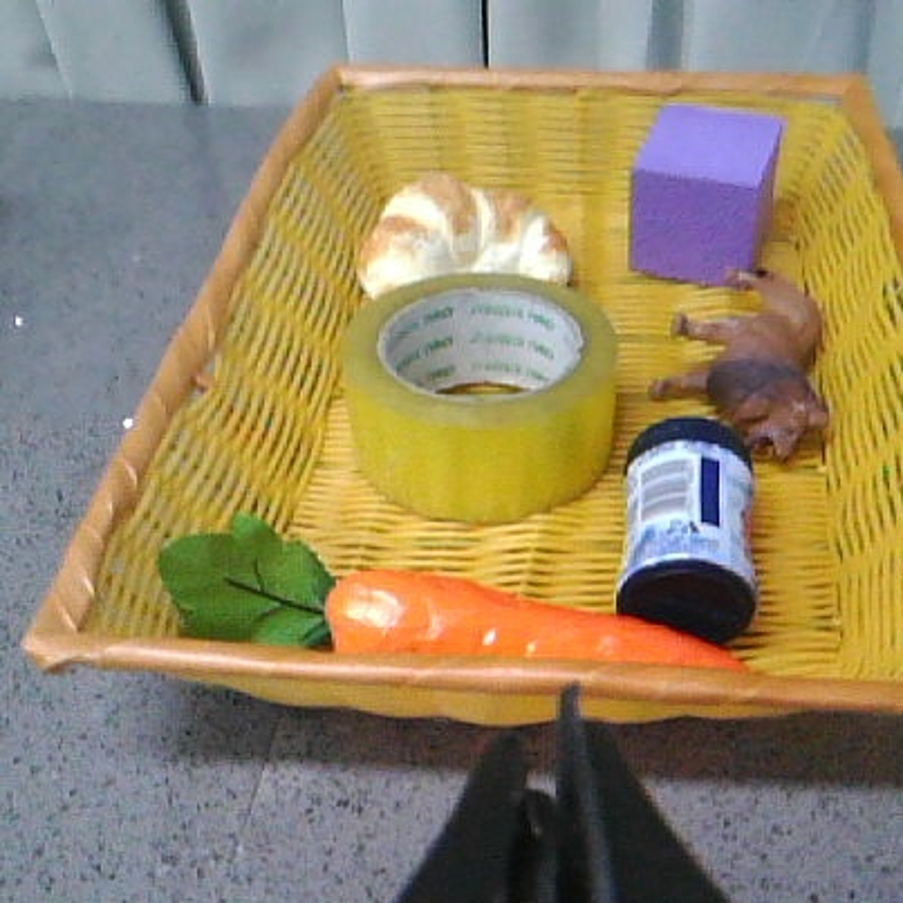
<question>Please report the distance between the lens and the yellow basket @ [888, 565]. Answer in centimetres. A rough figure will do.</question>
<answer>38 centimetres</answer>
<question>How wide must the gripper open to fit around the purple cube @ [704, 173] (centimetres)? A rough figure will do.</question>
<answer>6 centimetres</answer>
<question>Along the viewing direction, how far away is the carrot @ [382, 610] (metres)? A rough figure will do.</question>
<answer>0.35 metres</answer>
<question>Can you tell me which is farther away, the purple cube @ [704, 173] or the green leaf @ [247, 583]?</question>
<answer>the purple cube</answer>
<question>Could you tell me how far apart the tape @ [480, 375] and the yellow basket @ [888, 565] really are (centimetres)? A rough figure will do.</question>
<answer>20 centimetres</answer>
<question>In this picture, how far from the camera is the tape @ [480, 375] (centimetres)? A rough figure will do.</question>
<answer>49 centimetres</answer>
